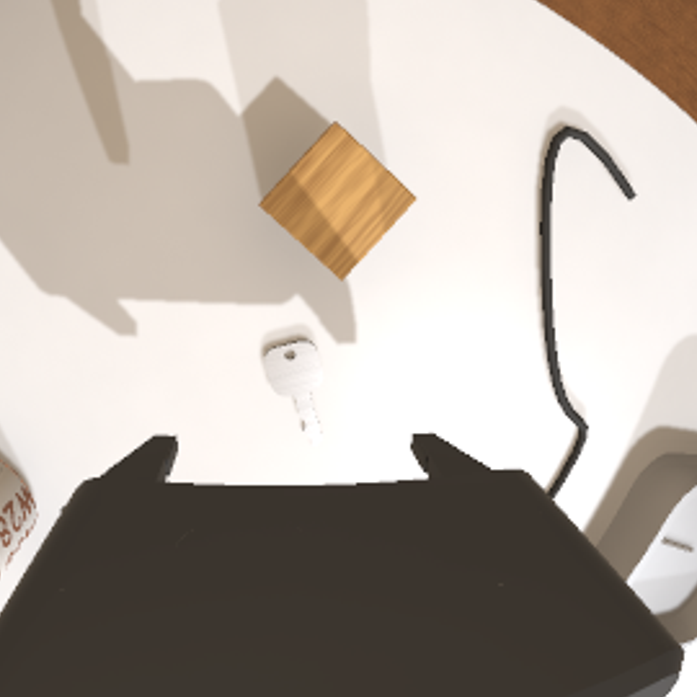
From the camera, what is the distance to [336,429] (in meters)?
0.193

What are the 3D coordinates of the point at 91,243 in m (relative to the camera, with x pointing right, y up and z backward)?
(-0.094, 0.036, -0.156)

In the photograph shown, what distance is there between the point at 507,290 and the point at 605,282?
0.051 metres

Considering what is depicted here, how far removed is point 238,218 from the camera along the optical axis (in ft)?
0.529

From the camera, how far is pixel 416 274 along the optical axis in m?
0.177

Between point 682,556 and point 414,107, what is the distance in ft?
1.125

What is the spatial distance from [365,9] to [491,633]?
18.2cm

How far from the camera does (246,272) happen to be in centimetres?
16.8

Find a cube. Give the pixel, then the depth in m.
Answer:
(336, 200), 0.132 m

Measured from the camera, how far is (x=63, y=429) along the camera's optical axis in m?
0.178

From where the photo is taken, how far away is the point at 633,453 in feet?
0.745

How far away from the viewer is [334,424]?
0.193 metres

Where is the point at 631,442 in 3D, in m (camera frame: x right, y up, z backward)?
(0.149, -0.055, -0.224)

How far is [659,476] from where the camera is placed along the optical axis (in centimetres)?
22.2

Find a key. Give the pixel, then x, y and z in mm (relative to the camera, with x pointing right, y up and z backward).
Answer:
(298, 380), at (-19, -12, -181)
